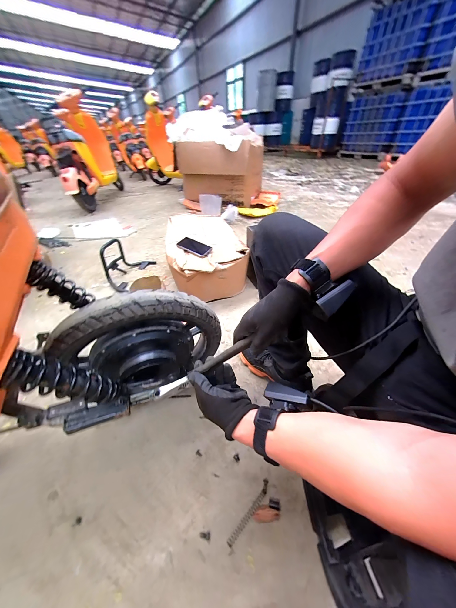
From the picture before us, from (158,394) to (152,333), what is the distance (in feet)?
0.389

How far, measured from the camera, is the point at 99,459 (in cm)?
49.8

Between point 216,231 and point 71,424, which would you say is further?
point 216,231

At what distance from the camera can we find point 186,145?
2025 mm

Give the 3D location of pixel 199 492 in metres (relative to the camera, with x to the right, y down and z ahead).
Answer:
(-0.060, 0.406, 0.447)

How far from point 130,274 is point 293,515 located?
3.953 feet

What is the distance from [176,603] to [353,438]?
1.430 ft

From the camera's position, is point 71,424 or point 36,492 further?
point 36,492

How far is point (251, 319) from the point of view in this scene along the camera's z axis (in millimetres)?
329

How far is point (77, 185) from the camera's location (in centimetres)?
207.9

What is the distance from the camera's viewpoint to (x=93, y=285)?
111.0 cm

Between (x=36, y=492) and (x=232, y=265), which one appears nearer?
(x=36, y=492)

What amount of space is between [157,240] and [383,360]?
162.5cm

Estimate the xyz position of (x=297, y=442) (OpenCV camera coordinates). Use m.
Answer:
(0.081, 0.161, 0.241)

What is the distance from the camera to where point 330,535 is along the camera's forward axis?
1.240 ft

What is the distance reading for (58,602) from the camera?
350 mm

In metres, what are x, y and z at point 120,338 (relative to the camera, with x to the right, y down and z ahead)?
(-0.213, 0.069, 0.414)

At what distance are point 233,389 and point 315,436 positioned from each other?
0.603ft

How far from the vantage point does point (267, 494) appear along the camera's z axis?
0.438m

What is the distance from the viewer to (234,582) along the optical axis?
1.164 ft

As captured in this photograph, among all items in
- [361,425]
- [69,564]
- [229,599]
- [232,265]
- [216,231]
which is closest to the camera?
[361,425]

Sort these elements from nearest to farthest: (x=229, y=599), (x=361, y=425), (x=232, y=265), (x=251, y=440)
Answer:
(x=361, y=425)
(x=251, y=440)
(x=229, y=599)
(x=232, y=265)

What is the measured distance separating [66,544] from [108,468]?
0.391 ft
